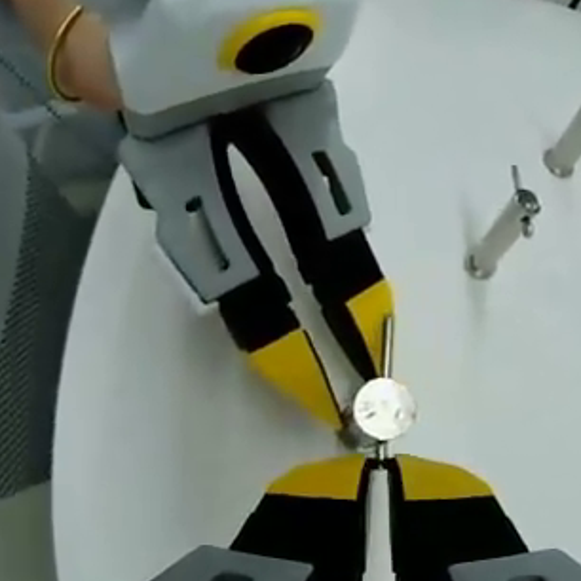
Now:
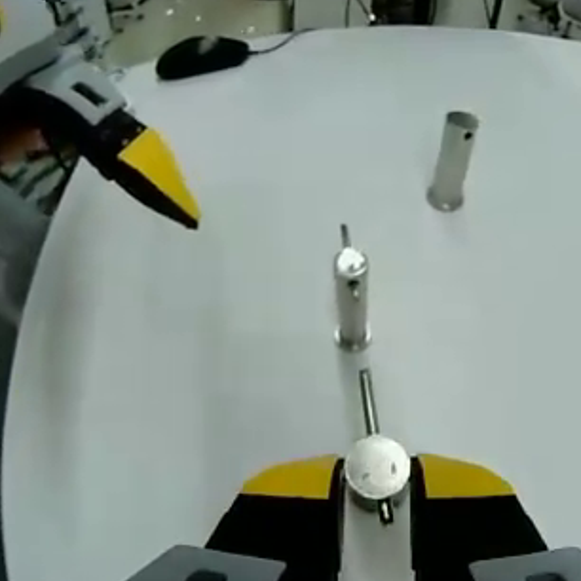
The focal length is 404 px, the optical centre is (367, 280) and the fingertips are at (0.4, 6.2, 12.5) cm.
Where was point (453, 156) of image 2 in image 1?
out of view
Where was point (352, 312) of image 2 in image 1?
[500, 244]
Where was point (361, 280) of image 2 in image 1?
[530, 219]
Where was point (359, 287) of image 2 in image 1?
[526, 225]
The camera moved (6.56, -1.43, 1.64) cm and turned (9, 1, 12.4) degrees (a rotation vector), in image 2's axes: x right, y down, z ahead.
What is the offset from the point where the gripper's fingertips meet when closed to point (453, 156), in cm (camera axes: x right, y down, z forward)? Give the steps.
Same point in image 1: out of view, so can't triangulate
Depth by eye ≈ 22.5 cm
Right of the camera ≈ 5.0 cm
Down from the camera ≈ -7.3 cm
Offset = (right, down, depth) - fingertips = (5.0, -7.3, 22.5) - (0.4, 6.2, 12.5) = (4.6, -13.5, 10.0) cm
Would closing now pinch that exact spot? no
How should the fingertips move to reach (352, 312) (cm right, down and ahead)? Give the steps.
Same point in image 1: (500, 244)
Lens distortion: small
With the camera's turn undone = (500, 244) rotated by (-9, -1, -12.4) degrees = (487, 280)
Parallax in x = 487 - 352 = 135 px
Pixels from centre = 487 - 367 = 120 px
Depth = (focal length × move right - pixels from centre × move ahead) / parallax = (404 × 6.56 - 120 × 1.64) / 135 = (2650.24 - 196.8) / 135 = 2453.44 / 135 = 18.2 cm
Right of the camera = (x - centre x) × depth / focal length = (352 - 367) × 18.2 / 404 = -0.7 cm
Down from the camera = (y - centre y) × depth / focal length = (312 - 280) × 18.2 / 404 = 1.4 cm
Offset = (right, down, depth) - fingertips = (-0.7, 1.4, 18.2) - (0.4, 6.2, 12.5) = (-1.1, -4.8, 5.7) cm
Would closing now pinch that exact spot? no
